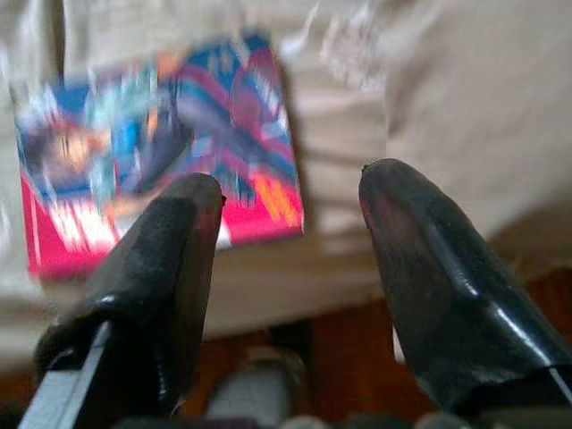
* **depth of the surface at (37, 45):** 31.2 centimetres
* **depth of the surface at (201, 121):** 28.1 centimetres
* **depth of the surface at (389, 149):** 23.7 centimetres
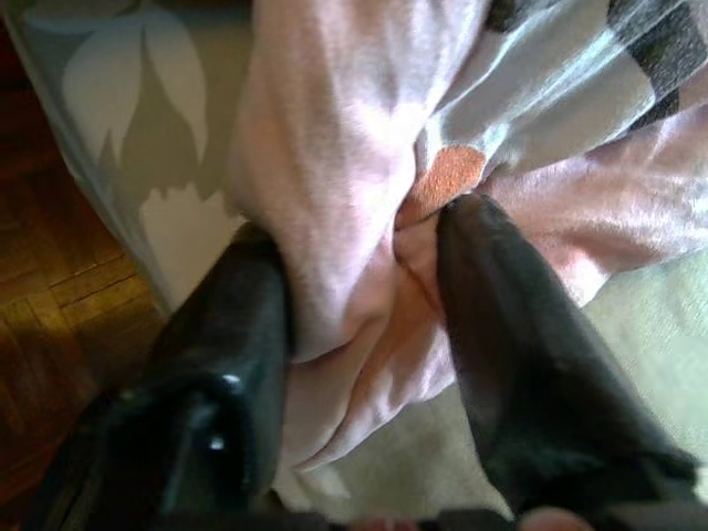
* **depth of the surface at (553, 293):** 6.4 centimetres
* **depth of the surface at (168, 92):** 11.7 centimetres
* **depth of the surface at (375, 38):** 5.9 centimetres
